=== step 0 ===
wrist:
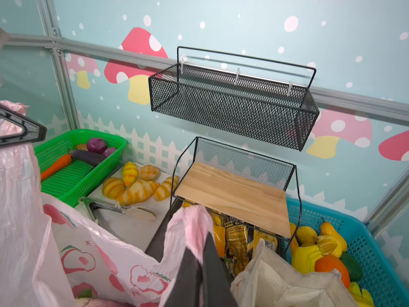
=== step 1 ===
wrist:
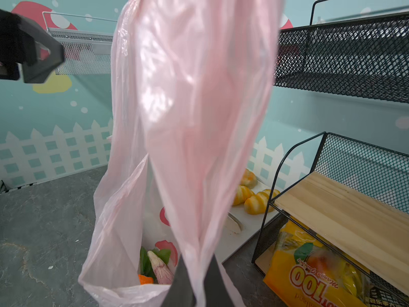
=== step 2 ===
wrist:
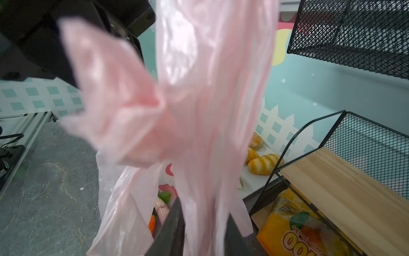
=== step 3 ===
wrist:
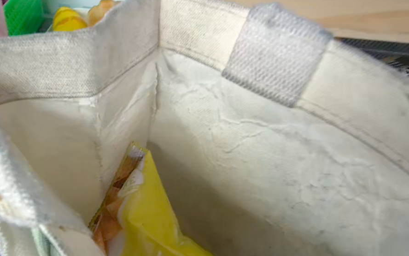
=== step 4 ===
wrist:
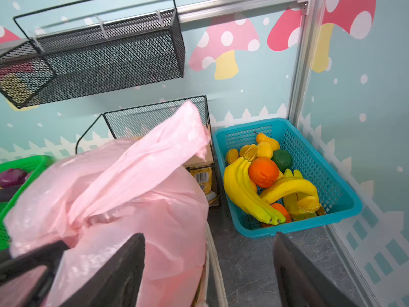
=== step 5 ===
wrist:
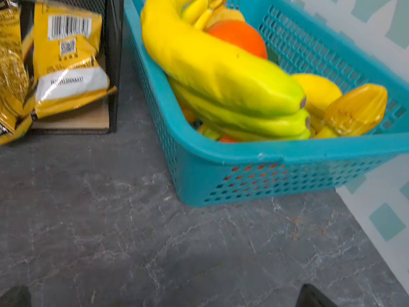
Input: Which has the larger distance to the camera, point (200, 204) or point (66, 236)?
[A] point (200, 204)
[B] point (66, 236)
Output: A
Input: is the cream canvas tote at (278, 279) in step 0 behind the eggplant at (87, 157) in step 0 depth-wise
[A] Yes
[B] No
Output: B
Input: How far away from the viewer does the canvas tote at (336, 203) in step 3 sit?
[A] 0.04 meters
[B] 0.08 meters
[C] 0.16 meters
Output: C
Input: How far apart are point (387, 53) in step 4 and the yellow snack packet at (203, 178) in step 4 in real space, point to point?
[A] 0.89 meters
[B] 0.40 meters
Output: B
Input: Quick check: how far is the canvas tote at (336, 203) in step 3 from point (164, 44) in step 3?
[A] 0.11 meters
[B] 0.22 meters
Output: A
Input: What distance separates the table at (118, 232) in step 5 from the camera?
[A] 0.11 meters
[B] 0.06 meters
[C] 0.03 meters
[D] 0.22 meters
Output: D
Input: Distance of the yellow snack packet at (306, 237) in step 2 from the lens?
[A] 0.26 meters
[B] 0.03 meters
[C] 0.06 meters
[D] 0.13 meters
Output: A
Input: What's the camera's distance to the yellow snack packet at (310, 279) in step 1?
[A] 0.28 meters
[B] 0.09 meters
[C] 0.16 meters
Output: A
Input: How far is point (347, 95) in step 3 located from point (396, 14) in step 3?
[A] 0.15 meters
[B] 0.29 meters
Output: A
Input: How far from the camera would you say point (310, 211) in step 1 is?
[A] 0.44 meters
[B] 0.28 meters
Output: B
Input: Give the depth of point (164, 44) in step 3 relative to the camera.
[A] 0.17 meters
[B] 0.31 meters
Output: A
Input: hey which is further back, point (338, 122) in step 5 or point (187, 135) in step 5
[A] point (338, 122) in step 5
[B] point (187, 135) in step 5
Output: A
